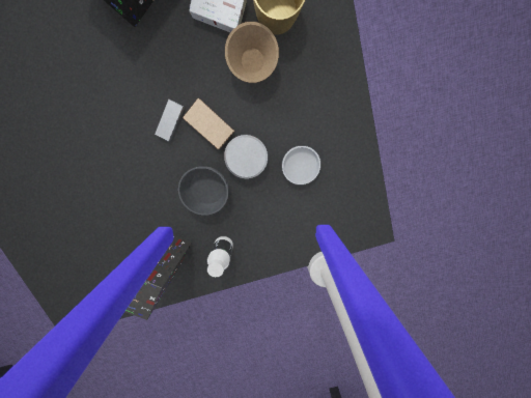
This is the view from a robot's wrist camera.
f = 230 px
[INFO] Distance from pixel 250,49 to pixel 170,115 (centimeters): 20
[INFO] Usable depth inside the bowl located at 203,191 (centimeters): 4
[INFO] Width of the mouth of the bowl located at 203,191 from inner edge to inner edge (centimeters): 9
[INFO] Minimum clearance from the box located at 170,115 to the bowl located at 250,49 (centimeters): 12
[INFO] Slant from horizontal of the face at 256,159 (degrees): 0
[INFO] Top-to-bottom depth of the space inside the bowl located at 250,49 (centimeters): 4
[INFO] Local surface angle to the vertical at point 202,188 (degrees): 90
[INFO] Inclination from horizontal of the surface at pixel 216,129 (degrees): 0
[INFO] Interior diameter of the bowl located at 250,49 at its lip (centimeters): 8
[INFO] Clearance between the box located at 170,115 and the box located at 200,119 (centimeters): 1
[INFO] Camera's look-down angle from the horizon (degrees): 75
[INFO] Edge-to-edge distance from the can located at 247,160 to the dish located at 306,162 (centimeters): 3
